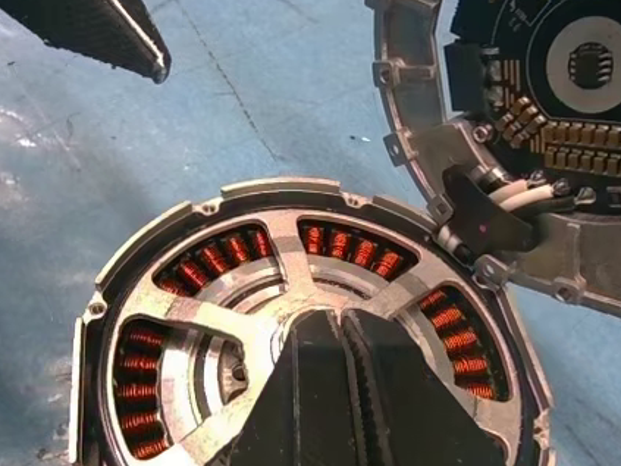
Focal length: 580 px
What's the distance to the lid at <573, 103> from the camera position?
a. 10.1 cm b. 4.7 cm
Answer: a
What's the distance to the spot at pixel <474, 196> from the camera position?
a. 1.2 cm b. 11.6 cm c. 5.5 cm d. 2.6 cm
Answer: b
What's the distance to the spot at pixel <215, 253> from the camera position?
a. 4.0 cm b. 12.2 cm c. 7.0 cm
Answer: b
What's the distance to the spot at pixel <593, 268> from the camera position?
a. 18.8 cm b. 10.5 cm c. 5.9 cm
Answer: b
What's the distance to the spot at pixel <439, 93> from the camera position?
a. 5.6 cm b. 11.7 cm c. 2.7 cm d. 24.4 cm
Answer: b
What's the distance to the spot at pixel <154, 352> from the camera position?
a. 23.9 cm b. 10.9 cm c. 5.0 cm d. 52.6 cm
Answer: b
